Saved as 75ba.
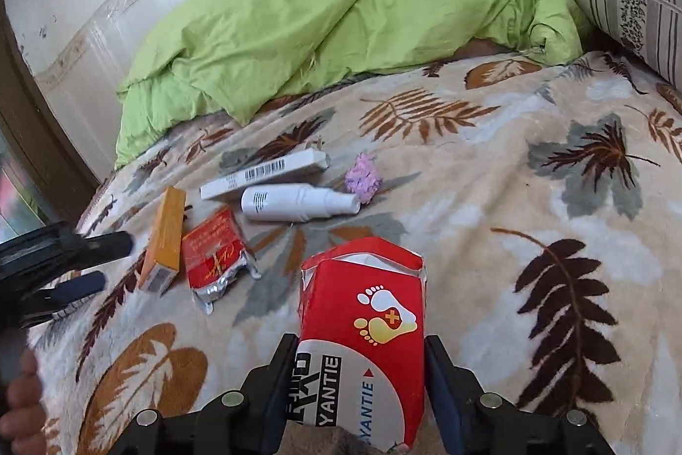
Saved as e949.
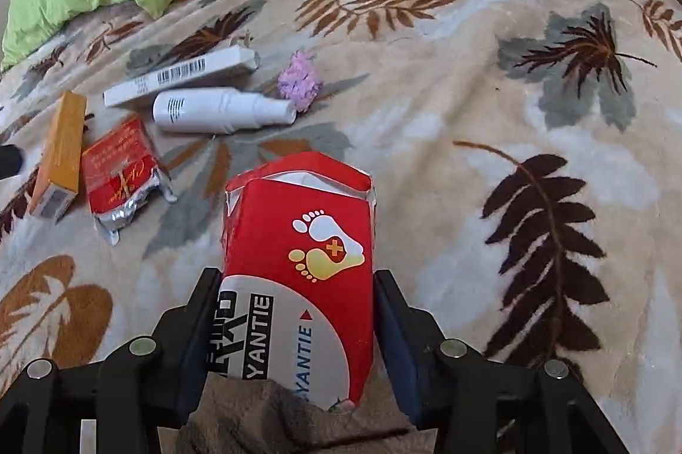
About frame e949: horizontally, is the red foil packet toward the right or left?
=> left
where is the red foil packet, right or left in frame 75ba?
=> left
